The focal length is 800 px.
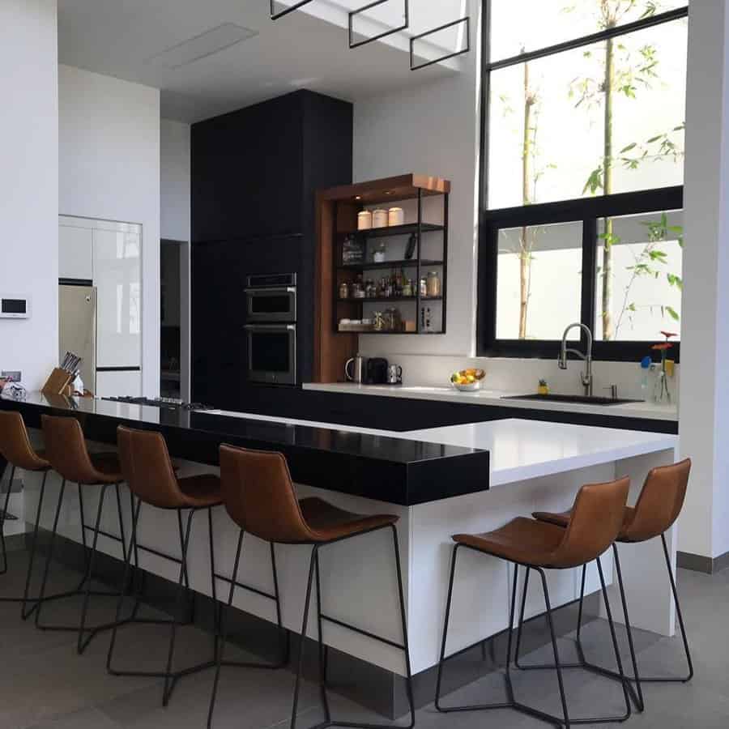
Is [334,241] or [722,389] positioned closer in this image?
[722,389]

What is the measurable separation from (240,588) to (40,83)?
9.86 feet

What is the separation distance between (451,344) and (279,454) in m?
3.65

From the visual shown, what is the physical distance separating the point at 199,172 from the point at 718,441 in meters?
4.78

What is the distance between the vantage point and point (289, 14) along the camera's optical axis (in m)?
4.61

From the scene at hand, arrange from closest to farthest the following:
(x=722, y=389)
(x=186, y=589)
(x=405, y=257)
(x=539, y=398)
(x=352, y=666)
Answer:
(x=352, y=666) → (x=186, y=589) → (x=722, y=389) → (x=539, y=398) → (x=405, y=257)

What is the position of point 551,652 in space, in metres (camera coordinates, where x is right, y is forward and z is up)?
(0.70, 2.97, -1.08)

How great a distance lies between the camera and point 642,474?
315cm

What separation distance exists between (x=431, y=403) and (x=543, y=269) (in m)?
1.20

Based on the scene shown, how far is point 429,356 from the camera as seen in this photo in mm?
5867

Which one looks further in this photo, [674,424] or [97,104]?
[97,104]

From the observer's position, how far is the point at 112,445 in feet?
12.0

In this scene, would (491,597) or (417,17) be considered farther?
(417,17)

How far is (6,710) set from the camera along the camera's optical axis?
251cm

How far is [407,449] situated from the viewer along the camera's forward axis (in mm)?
2324

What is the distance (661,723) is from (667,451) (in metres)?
1.04

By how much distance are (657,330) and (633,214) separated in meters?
0.72

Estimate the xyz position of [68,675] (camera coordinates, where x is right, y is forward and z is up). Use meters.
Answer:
(-1.03, 2.76, -1.08)

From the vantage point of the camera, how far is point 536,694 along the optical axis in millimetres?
2621

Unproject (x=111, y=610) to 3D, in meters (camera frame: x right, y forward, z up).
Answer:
(-1.07, 3.38, -1.04)

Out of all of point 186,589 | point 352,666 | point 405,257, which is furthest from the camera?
point 405,257

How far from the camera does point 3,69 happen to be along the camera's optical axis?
417cm

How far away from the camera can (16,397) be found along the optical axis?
403 centimetres
